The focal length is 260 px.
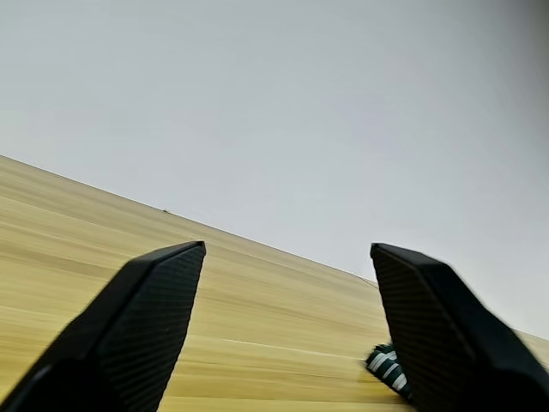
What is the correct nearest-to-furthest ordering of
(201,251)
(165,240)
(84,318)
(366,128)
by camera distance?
(84,318)
(201,251)
(165,240)
(366,128)

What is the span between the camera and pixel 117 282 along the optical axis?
0.210 feet

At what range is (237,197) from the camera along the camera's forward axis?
785mm

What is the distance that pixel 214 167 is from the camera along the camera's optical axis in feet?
2.460

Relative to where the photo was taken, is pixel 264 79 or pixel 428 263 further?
pixel 264 79

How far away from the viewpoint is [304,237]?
2.865 feet

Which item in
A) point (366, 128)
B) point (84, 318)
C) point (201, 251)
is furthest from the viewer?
point (366, 128)

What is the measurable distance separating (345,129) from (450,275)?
2.704ft

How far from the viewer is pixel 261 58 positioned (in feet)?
2.335

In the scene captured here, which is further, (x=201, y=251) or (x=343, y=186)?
(x=343, y=186)

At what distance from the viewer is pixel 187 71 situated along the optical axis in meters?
0.672

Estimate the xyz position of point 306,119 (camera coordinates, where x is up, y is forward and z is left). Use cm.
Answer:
(30.8, 78.2, -7.9)

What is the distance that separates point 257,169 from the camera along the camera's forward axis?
781 mm

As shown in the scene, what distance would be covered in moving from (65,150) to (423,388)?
81.6 centimetres

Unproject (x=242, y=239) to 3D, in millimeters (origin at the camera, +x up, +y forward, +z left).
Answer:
(-55, 836, 123)

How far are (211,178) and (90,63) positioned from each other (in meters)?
0.376

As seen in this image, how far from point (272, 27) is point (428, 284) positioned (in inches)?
32.86

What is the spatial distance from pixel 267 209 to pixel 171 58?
1.533ft

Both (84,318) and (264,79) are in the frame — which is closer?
(84,318)

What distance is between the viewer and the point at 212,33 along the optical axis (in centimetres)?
66.5

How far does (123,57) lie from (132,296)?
77.6cm

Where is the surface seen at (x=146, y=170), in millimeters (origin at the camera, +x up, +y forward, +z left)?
(139, 699, 360)

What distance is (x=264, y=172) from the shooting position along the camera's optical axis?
0.788 metres
